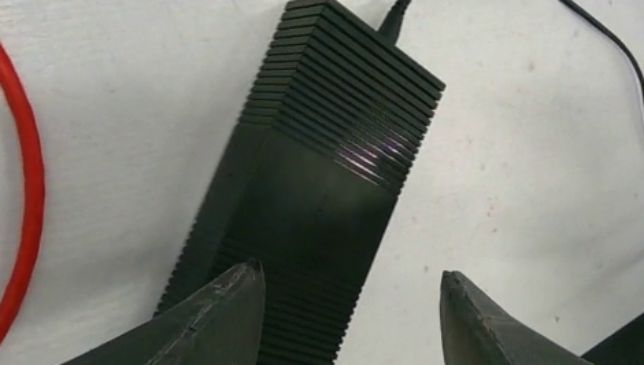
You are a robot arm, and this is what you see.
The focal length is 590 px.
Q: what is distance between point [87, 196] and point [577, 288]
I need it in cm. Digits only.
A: 29.5
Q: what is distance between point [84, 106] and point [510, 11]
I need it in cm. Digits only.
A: 20.7
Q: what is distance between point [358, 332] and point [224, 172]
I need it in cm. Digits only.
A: 10.3
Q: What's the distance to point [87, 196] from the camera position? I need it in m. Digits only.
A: 0.198
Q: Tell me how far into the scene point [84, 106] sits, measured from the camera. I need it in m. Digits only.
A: 0.194
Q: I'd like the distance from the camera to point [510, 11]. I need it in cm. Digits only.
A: 29.6
